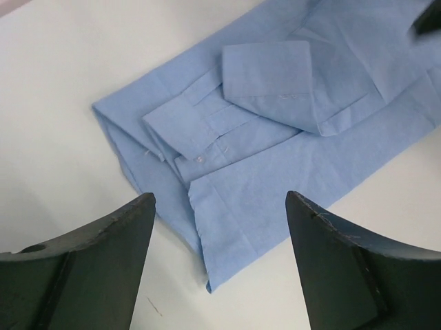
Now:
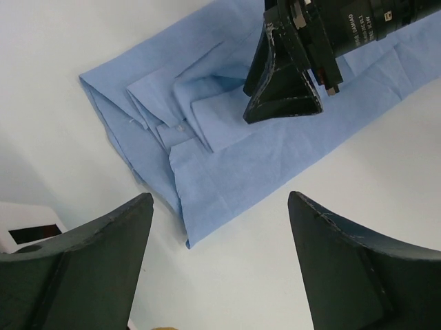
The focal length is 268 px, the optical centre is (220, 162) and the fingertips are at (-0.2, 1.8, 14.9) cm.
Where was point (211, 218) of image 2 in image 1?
[234, 258]
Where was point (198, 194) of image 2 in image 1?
[220, 232]
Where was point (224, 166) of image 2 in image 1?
[247, 202]
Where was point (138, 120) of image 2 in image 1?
[154, 152]
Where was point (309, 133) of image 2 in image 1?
[336, 163]
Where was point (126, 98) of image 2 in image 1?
[142, 128]
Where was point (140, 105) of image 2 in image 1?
[156, 136]
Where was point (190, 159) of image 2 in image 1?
[211, 195]
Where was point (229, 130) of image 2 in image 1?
[251, 161]
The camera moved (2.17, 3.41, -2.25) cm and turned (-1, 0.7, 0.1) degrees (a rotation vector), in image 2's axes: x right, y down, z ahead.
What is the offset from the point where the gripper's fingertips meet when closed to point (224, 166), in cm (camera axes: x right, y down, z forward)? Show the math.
Match in image 1: (247, 202)
Lens distortion: small
With the camera's turn undone = (247, 202) rotated by (1, -0.7, -0.1) degrees = (244, 197)
Parallax in y = 197 − 166 = 31 px
Pixels from centre = 197 − 162 = 35 px
Depth = (focal length × move down − pixels from centre × move ahead) / parallax = (268 × 3.41 − 35 × (-2.25)) / 31 = (913.88 − (-78.75)) / 31 = 992.63 / 31 = 32.0 cm
Right of the camera = (x − centre x) × depth / focal length = (224 − 220) × 32.0 / 268 = 0.5 cm
Down from the camera = (y − centre y) × depth / focal length = (166 − 162) × 32.0 / 268 = 0.5 cm
Offset = (right, down, depth) − fingertips = (0.5, 0.5, 32.0) − (-0.2, 1.8, 14.9) = (0.7, -1.3, 17.1) cm
Between the fingers? no
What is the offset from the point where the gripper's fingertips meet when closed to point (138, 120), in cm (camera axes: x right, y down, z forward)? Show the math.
Match in image 1: (154, 152)
Lens distortion: small
With the camera's turn undone = (154, 152) rotated by (1, -0.7, -0.1) degrees = (150, 147)
Parallax in y = 147 − 120 = 27 px
Pixels from centre = 147 − 162 = -15 px
Depth = (focal length × move down − pixels from centre × move ahead) / parallax = (268 × 3.41 − (-15) × (-2.25)) / 27 = (913.88 − 33.75) / 27 = 880.13 / 27 = 32.6 cm
Right of the camera = (x − centre x) × depth / focal length = (138 − 220) × 32.6 / 268 = -10.0 cm
Down from the camera = (y − centre y) × depth / focal length = (120 − 162) × 32.6 / 268 = -5.1 cm
Offset = (right, down, depth) − fingertips = (-10.0, -5.1, 32.6) − (-0.2, 1.8, 14.9) = (-9.8, -6.9, 17.7) cm
Between the fingers? no
